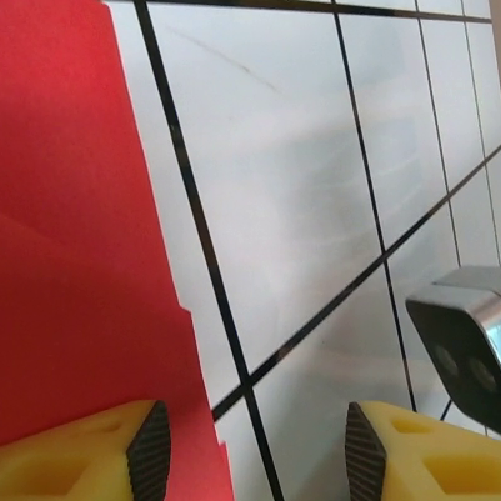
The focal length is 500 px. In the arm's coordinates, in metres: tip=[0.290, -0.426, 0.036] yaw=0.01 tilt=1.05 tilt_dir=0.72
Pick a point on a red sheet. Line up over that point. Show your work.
Red sheet: pixel (18, 311)
Where the gripper would land: (166, 407)
Gap right in the picture ≈ -0.034 m
Gap up in the picture ≈ 0.021 m
Picture right, in the arm's axes = (cos(yaw), sin(yaw)) = (cos(0.01), sin(0.01)) = (1.000, 0.010)
Picture up, in the arm's axes = (-sin(yaw), cos(yaw)) = (-0.010, 1.000)
Move = gap right × picture right + gap up × picture up = -0.034 × (1.000, 0.010) + 0.021 × (-0.010, 1.000) = (-0.034, 0.021) m
New position = tip + move = (0.290, -0.426) + (-0.034, 0.021) = (0.256, -0.405) m
Distance to move = √((-0.034)² + 0.021²) = 0.040 m
Lined up before moving (within 0.02 m)? 0.040 ≥ 0.02, so no
